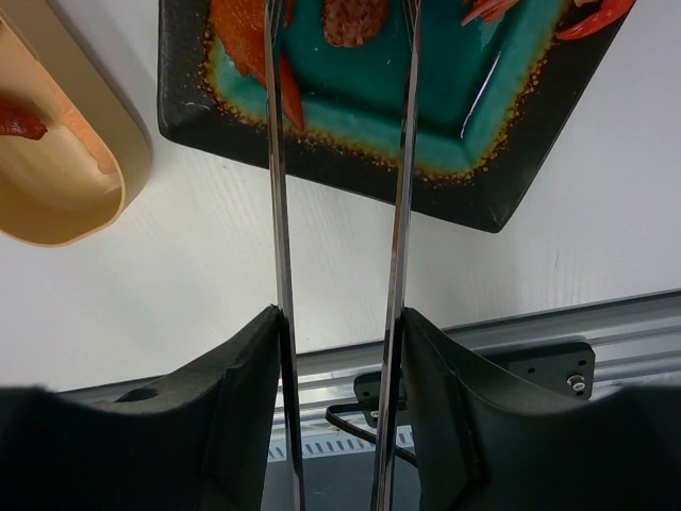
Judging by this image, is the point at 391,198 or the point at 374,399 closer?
the point at 391,198

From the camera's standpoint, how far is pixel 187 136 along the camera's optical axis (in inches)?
8.87

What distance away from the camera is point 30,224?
257 millimetres

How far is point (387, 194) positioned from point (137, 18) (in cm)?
16.2

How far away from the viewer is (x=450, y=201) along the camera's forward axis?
244mm

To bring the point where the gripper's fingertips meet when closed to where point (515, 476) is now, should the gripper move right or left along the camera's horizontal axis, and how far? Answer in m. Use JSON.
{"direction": "right", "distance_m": 0.025}

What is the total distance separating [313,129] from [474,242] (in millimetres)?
134

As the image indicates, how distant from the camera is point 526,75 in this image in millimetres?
209

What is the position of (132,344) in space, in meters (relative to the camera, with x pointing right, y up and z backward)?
(-0.185, -0.074, -0.361)

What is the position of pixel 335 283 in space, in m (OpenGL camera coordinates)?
(-0.007, -0.018, -0.312)

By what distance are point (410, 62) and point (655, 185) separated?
0.574ft

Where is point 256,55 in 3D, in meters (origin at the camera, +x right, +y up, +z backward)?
(-0.043, 0.100, -0.204)

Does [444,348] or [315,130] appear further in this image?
[315,130]

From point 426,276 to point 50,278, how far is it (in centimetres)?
28.9

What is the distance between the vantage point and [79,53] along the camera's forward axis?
8.59 inches

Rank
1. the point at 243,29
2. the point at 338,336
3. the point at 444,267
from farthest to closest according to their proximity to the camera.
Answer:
the point at 338,336, the point at 444,267, the point at 243,29

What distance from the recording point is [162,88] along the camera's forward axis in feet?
0.699

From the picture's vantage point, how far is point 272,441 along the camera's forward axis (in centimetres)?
43.2

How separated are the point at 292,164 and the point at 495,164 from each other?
0.374 feet

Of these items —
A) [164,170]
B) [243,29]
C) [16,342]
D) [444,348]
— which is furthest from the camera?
[16,342]

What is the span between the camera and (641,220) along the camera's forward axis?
271 mm

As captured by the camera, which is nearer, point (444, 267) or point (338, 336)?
point (444, 267)

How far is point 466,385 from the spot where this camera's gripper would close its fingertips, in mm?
76

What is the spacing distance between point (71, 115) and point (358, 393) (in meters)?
0.297

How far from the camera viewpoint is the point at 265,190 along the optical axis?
0.884 feet

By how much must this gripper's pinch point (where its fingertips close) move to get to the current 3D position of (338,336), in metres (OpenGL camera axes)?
(-0.003, -0.044, -0.195)

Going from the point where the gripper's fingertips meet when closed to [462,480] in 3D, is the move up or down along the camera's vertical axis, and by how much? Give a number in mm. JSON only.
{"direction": "down", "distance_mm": 18}
